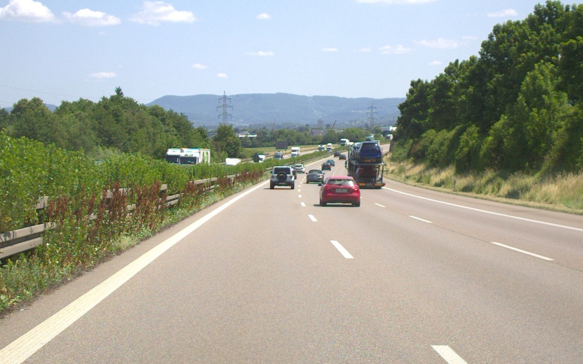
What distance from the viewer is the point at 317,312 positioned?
1405cm

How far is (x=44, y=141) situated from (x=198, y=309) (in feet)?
20.9

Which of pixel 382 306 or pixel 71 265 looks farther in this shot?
pixel 71 265

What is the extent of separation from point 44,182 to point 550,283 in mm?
7281

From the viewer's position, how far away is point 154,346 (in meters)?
11.1

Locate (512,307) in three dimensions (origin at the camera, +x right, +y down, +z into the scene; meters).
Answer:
(2.57, 1.46, 14.91)

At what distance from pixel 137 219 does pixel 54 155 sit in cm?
650

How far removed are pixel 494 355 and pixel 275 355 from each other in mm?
1874

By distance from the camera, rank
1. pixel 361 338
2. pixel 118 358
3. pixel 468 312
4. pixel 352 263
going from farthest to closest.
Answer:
pixel 352 263, pixel 468 312, pixel 361 338, pixel 118 358

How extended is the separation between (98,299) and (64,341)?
3.78m

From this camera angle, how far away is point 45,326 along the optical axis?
12419 millimetres

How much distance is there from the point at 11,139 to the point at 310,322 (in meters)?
5.77

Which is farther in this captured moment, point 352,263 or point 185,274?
point 352,263

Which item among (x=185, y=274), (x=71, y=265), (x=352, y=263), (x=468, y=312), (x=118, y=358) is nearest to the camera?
(x=118, y=358)

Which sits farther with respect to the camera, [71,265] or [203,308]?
[71,265]

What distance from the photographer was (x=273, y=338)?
462 inches

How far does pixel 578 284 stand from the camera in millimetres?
18153

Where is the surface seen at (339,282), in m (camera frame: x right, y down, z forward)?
(0.67, 1.39, 17.78)

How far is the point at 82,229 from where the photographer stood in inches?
781

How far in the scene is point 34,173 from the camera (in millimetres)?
18024

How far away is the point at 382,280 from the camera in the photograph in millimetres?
18262

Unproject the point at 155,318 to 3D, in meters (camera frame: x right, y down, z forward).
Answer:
(-1.42, 1.41, 13.23)

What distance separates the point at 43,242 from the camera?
18.2 m
